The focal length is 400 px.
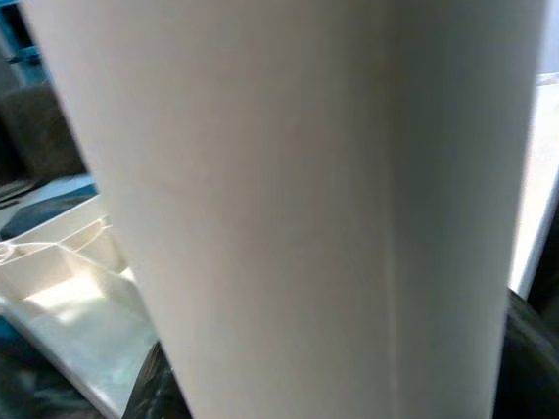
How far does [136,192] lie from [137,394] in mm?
34

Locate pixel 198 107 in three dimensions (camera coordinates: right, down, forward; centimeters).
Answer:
(-0.9, -1.1, 4.4)

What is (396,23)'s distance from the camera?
0.038 metres

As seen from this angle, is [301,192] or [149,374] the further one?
[149,374]

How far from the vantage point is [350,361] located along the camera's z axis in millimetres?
55

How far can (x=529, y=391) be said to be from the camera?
0.199 ft

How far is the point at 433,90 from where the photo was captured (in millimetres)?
42

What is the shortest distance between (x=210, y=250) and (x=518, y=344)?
5.1 cm

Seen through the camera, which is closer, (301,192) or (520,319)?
(301,192)

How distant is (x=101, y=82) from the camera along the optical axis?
47 mm

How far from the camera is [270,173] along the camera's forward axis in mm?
44

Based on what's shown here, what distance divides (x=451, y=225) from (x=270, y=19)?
0.032 metres

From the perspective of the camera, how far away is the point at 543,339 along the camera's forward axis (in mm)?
62

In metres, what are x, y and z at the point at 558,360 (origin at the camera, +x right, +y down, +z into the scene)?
(0.043, 0.023, 0.060)

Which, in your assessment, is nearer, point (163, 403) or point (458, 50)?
point (458, 50)

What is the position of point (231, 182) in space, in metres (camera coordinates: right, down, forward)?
(-0.006, -0.003, 0.046)

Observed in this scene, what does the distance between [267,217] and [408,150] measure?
1.8 cm

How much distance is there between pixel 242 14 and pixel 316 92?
0.034ft

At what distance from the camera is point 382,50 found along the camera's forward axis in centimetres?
3.9

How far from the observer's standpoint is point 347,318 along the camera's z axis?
0.170 ft
